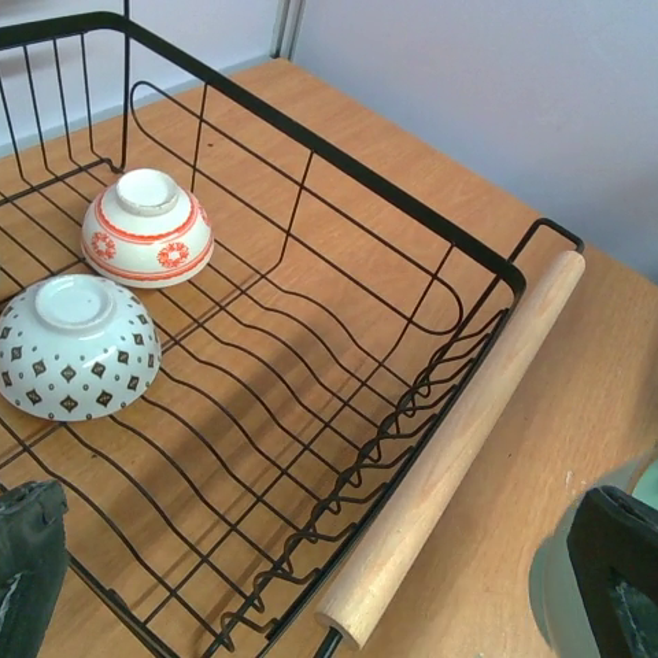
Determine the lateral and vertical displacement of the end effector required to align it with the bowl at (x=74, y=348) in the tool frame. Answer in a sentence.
In the tool frame, pointing the fingers straight at the bowl at (x=74, y=348) calls for a shift of 0.159 meters to the left and 0.092 meters down.
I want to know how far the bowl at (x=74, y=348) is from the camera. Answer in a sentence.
The range from the camera to the bowl at (x=74, y=348) is 0.344 meters.
